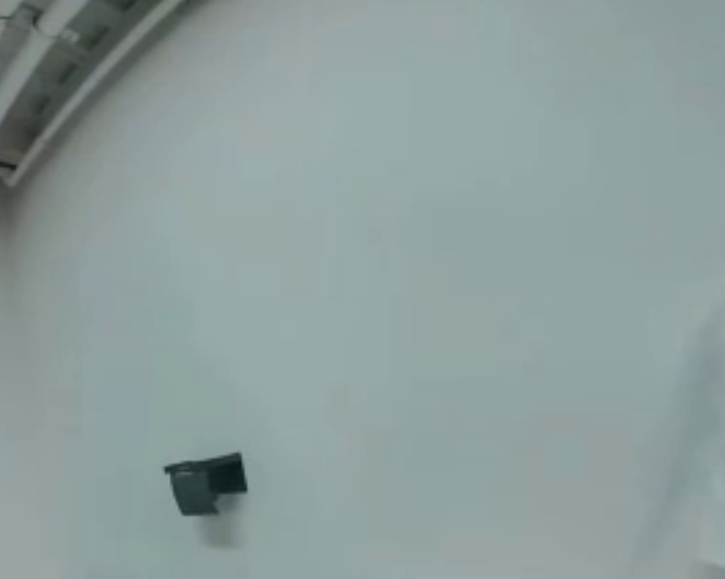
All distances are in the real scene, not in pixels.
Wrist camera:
| est. distance point (611,547) to point (273,72) | 1.272 meters |
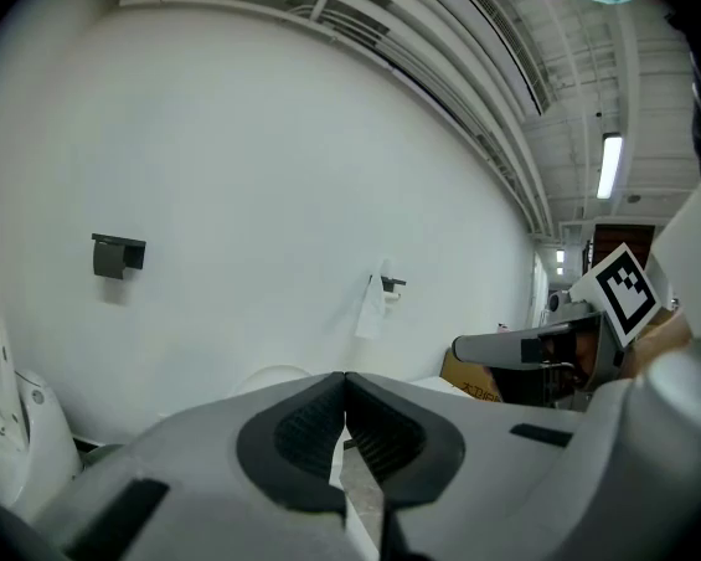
| est. distance point (395,134) to point (314,204) | 0.755 meters |
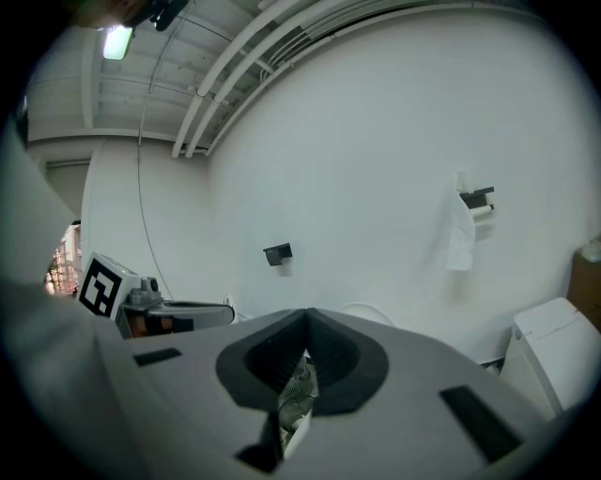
| est. distance point (301,252) to point (208,244) | 1.351 meters |
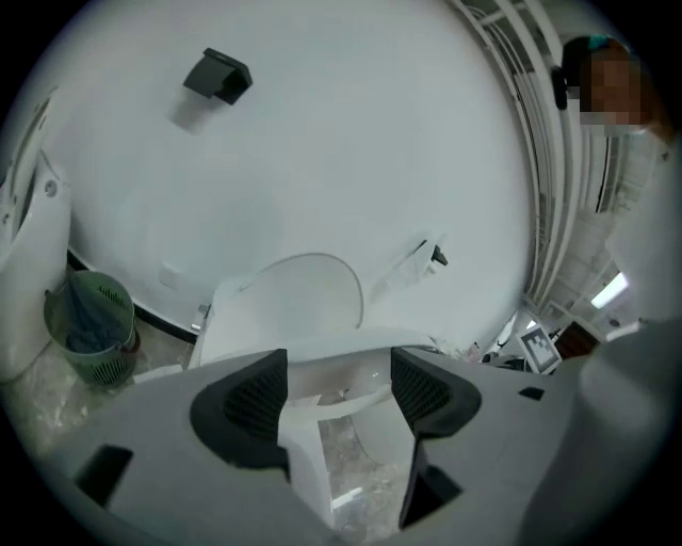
| est. distance point (260,310) to point (315,244) | 0.384 meters |
